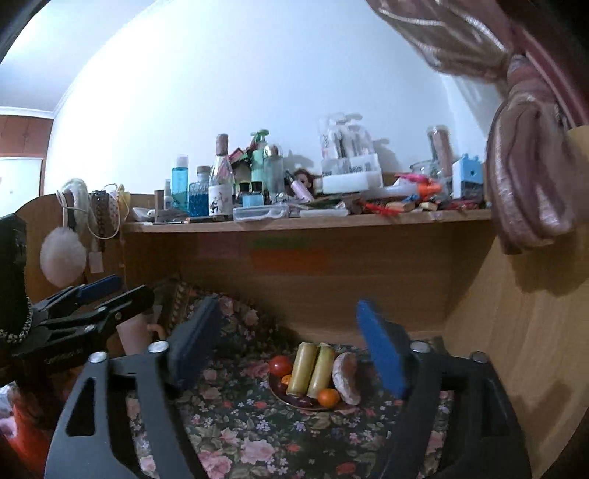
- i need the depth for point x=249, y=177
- 20.5 in.
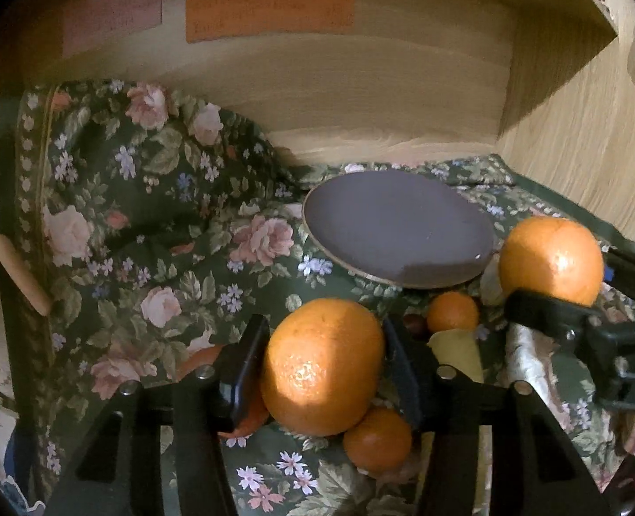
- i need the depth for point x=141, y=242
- 8.7 in.
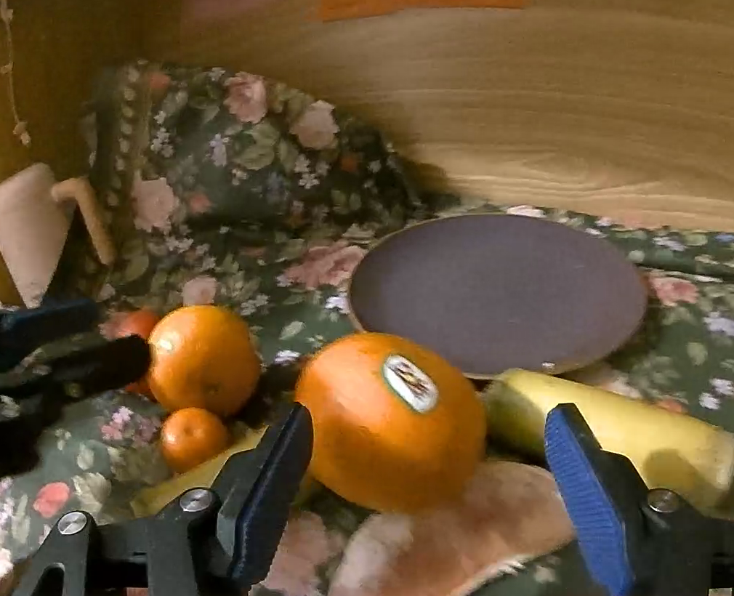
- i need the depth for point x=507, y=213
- 15.2 in.
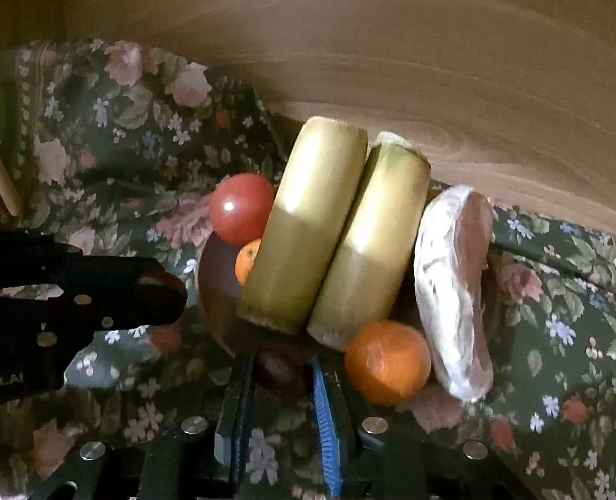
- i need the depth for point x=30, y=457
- 4.1 in.
